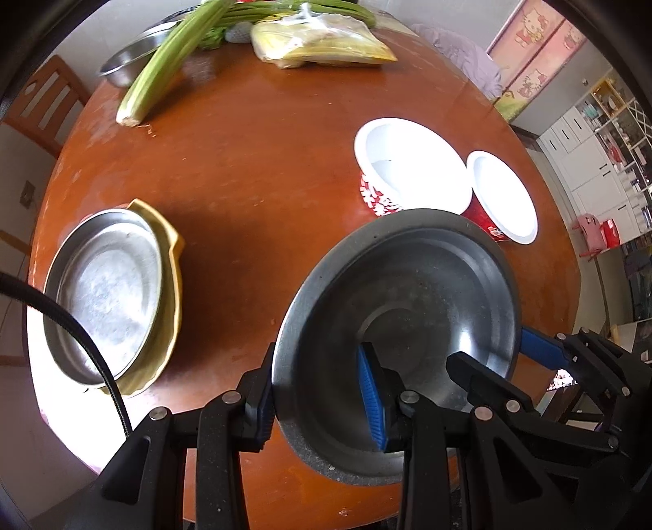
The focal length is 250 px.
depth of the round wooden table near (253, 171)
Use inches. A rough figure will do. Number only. 8
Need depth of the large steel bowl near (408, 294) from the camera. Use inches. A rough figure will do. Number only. 5
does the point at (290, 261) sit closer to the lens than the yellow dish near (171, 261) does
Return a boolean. false
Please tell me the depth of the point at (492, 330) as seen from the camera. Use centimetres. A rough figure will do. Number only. 13
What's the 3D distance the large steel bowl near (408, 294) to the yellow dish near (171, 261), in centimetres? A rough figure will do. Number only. 14
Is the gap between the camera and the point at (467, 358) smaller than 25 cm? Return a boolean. true
